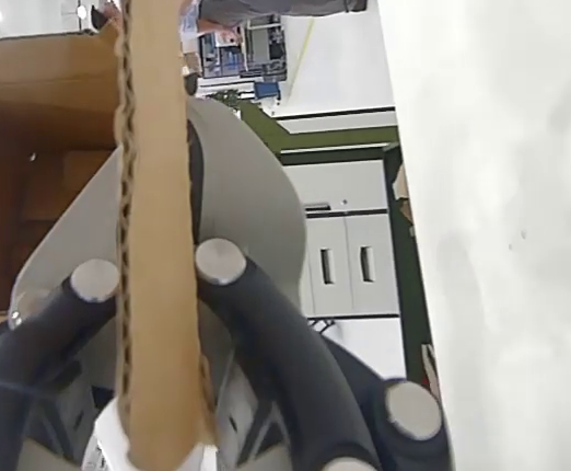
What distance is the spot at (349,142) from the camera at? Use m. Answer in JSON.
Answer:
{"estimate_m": 0.879}
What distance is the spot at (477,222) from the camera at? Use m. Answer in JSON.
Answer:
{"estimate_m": 0.423}
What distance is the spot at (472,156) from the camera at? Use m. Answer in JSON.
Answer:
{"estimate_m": 0.409}
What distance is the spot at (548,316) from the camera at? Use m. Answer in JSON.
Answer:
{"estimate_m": 0.349}
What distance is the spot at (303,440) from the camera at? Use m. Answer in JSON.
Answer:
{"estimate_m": 0.072}
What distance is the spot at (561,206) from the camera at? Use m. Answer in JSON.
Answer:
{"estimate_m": 0.311}
